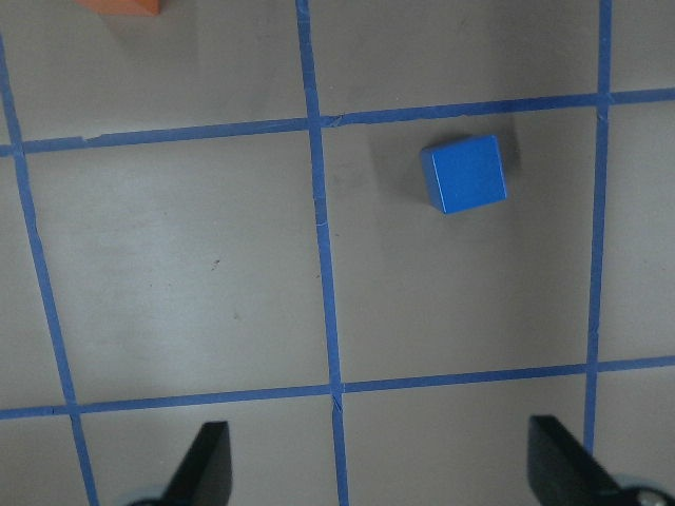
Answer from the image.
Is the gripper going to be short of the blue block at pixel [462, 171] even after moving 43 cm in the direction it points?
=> No.
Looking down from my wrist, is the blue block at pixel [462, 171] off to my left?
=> No.
